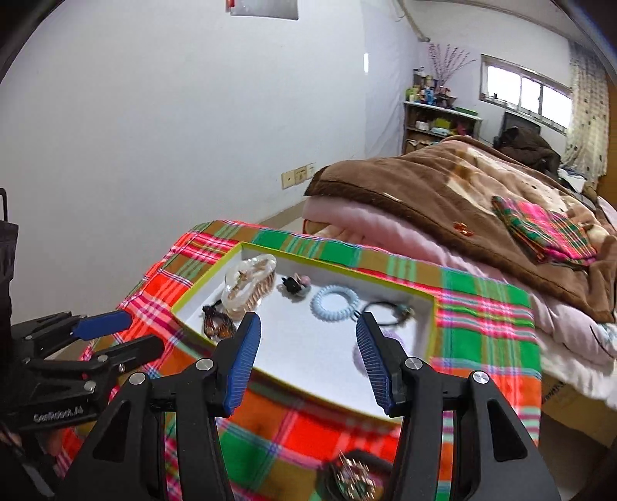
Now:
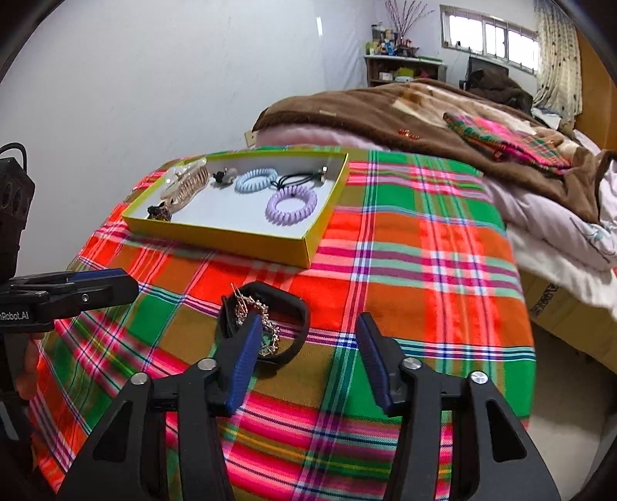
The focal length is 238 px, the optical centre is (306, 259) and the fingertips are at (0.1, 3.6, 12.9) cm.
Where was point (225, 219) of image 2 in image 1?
[306, 355]
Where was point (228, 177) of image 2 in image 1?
[302, 290]
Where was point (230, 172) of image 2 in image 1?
[303, 281]
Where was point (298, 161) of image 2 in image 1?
[381, 289]
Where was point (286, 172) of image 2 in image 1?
[368, 298]
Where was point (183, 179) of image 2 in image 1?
[252, 285]
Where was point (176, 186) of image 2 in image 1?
[244, 297]
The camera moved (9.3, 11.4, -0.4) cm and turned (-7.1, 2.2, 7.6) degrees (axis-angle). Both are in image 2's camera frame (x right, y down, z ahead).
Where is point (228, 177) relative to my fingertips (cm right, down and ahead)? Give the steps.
In image 1: (302, 290)
Lens distortion: too large to triangulate
Estimated depth ≈ 29.1 cm
Right of the camera ≈ -10.4 cm
Down from the camera ≈ -10.9 cm
From the fingertips = (right, down, depth) - fingertips = (-10.4, -10.9, 29.1) - (0.1, 3.6, 12.9) = (-10.5, -14.5, 16.2) cm
Between the fingers? no
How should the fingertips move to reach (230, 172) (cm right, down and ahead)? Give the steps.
In image 1: (303, 281)
Lens distortion: too large to triangulate
Estimated depth ≈ 30.3 cm
Right of the camera ≈ -10.5 cm
Down from the camera ≈ -12.1 cm
From the fingertips = (right, down, depth) - fingertips = (-10.5, -12.1, 30.3) - (0.1, 3.6, 12.9) = (-10.6, -15.7, 17.4) cm
Between the fingers? no
